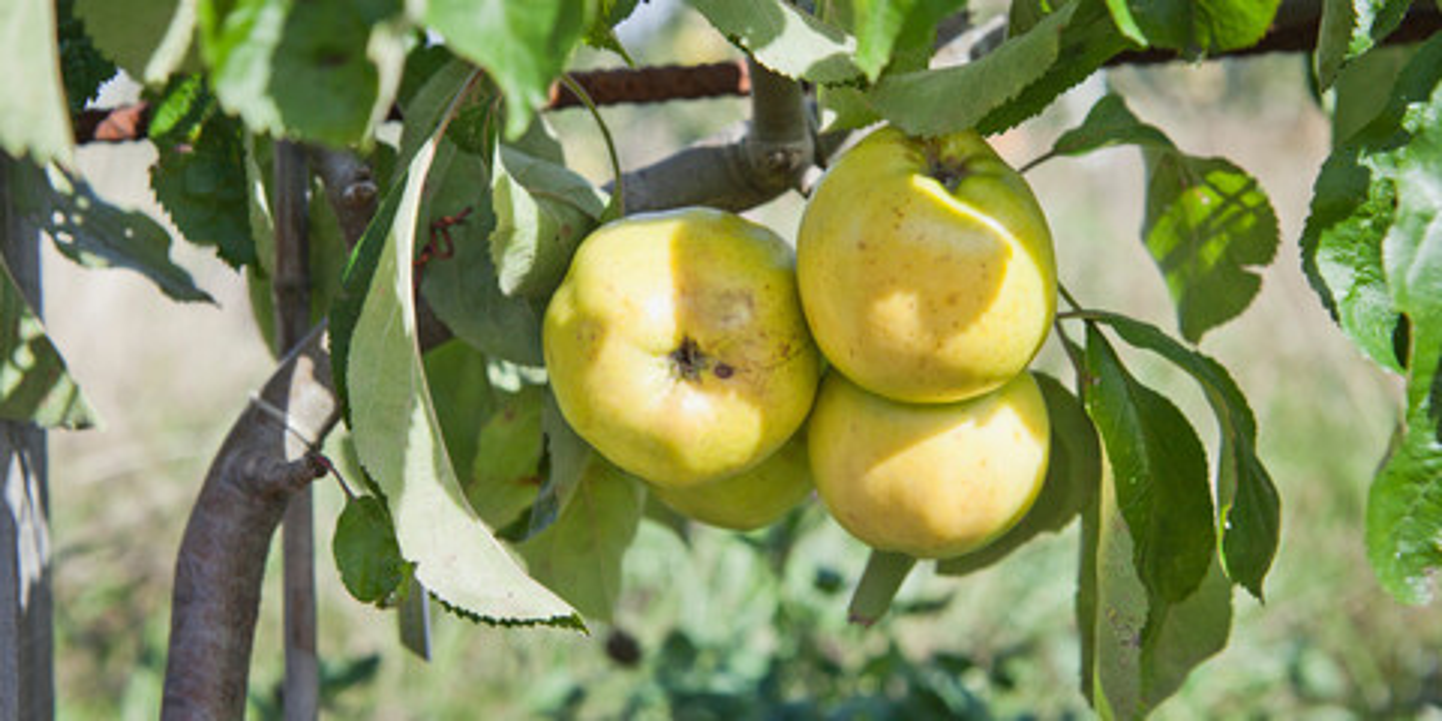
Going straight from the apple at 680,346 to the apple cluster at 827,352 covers 0.038 meters.
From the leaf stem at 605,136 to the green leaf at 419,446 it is 0.119 meters.
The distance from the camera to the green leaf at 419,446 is 0.559 meters.
